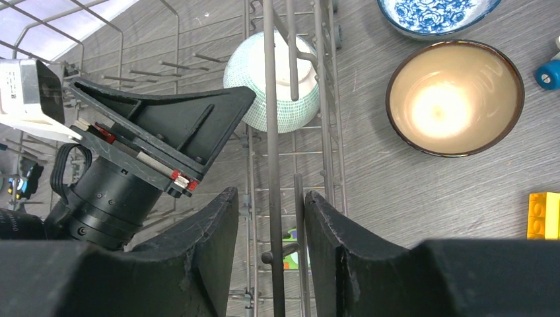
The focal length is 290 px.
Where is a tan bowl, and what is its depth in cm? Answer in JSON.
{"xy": [455, 97], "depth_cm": 29.7}
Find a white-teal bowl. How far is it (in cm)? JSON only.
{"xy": [244, 74], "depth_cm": 26.2}
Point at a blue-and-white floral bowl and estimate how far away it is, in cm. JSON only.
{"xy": [424, 19], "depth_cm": 32.2}
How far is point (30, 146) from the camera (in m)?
0.543
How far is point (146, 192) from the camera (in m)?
0.214
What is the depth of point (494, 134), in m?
0.250
